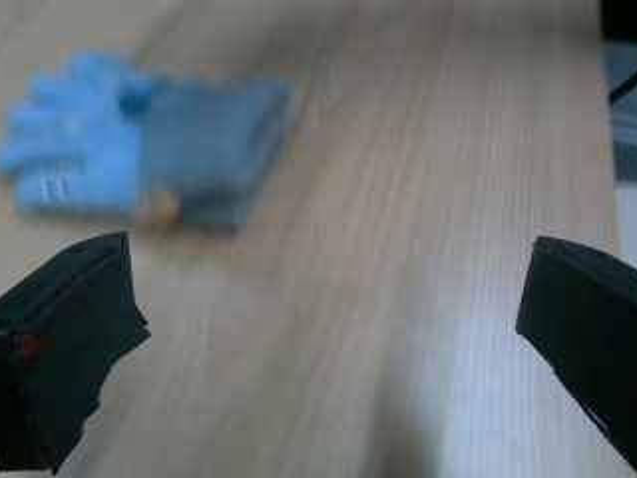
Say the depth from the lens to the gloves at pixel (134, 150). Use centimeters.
18.3 centimeters or so.

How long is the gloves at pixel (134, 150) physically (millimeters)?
133 millimeters.

